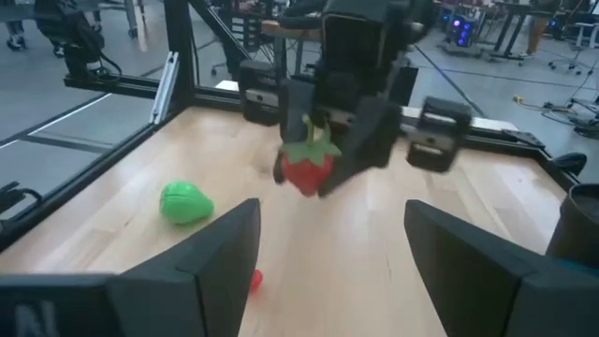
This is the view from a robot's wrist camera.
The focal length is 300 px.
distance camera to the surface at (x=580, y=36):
15.5ft.
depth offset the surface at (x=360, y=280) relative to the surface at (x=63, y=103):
-7.2ft.
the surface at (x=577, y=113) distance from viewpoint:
10.9ft.
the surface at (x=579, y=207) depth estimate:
1.0ft.
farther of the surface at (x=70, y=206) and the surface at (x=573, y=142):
The surface at (x=573, y=142).
